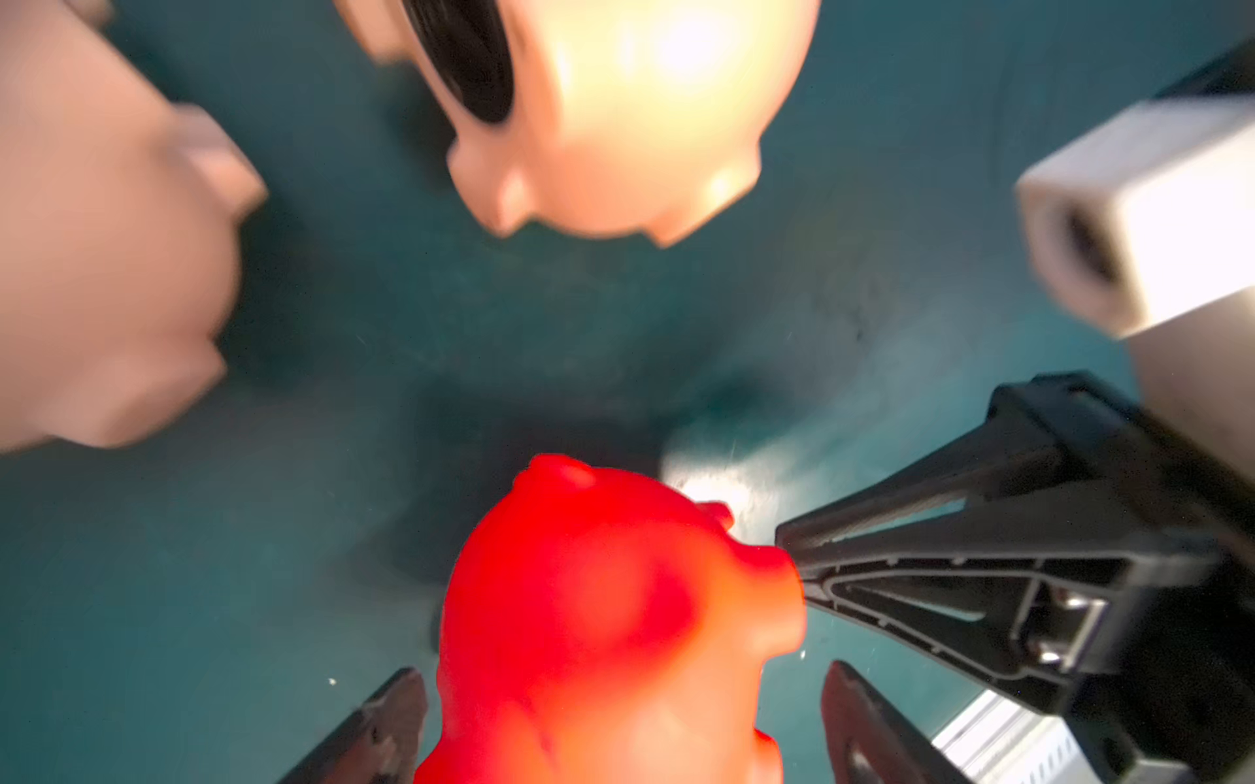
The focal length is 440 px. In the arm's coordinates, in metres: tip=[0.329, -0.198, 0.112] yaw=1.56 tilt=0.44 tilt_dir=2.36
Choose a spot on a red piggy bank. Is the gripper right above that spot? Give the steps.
Red piggy bank: at (610, 610)
Going straight down, the gripper lands at: (617, 645)
Offset right in the image ≈ 0.000 m
Offset up in the image ≈ 0.004 m
Image right, in the arm's axes = (cos(yaw), sin(yaw)) = (cos(1.56), sin(1.56)) = (0.011, 1.000)
Image up, in the arm's axes = (-sin(yaw), cos(yaw)) = (-1.000, 0.011)
Move = offset right × image right + offset up × image up = 0.000 × (0.011, 1.000) + 0.004 × (-1.000, 0.011) = (-0.004, 0.000) m
Target = tip + move = (0.329, -0.198) + (-0.004, 0.000) = (0.325, -0.198) m
Distance to move = √((-0.004)² + 0.000²) = 0.004 m
Lined up (within 0.02 m)? 0.004 < 0.02, so yes
